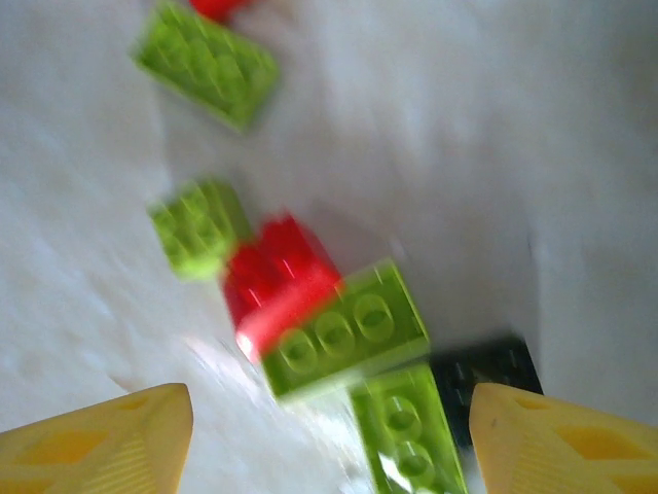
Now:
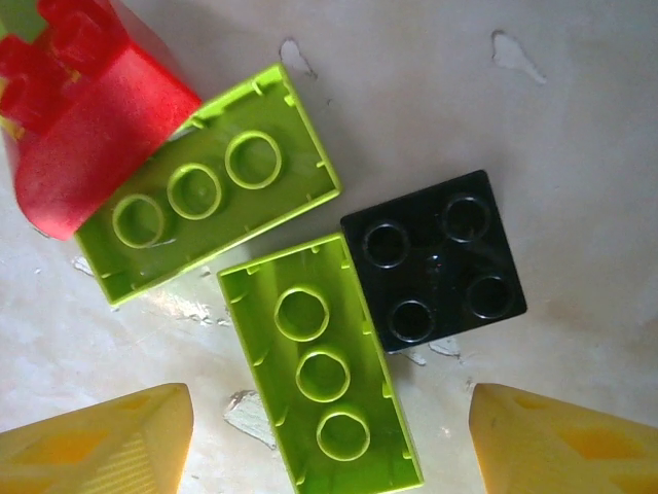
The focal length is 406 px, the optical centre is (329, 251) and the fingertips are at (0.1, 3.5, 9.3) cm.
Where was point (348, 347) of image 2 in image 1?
[431, 445]
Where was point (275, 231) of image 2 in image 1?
[382, 358]
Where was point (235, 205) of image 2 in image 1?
[359, 342]
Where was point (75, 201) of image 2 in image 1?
[266, 342]
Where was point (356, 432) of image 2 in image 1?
out of view
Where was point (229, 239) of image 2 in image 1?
[354, 362]
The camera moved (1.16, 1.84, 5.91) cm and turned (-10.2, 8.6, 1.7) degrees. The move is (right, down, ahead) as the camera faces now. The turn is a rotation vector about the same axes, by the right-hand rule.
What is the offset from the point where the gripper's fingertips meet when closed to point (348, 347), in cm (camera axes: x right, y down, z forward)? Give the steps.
Same point in image 1: (431, 445)
Lens distortion: small, but the parallax is too slight for a reliable depth
Depth by eye ≈ 10.2 cm
Right of the camera = (x - centre x) × depth / focal length = (348 - 329) × 10.2 / 406 = 0.5 cm
Down from the camera = (y - centre y) × depth / focal length = (347 - 251) × 10.2 / 406 = 2.4 cm
Offset = (right, down, depth) - fingertips = (0.5, 2.4, 10.2) - (0.1, 3.5, 9.3) = (0.4, -1.1, 0.9) cm
Between the fingers? maybe
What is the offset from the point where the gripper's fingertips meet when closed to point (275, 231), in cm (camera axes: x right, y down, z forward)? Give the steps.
Same point in image 1: (382, 358)
Lens distortion: small
Corrected for the turn = (382, 358) rotated by (10.2, -8.6, -1.7) degrees = (322, 282)
Parallax in y = 282 - 231 = 51 px
Pixels from centre = 282 - 251 = 31 px
Depth = (focal length × move down - pixels from centre × move ahead) / parallax = (406 × 1.84 - 31 × 5.91) / 51 = (747.04 - 183.21) / 51 = 563.83 / 51 = 11.1 cm
Right of the camera = (x - centre x) × depth / focal length = (275 - 329) × 11.1 / 406 = -1.5 cm
Down from the camera = (y - centre y) × depth / focal length = (231 - 251) × 11.1 / 406 = -0.5 cm
Offset = (right, down, depth) - fingertips = (-1.5, -0.5, 11.1) - (0.1, 3.5, 9.3) = (-1.6, -4.0, 1.8) cm
Between the fingers? no
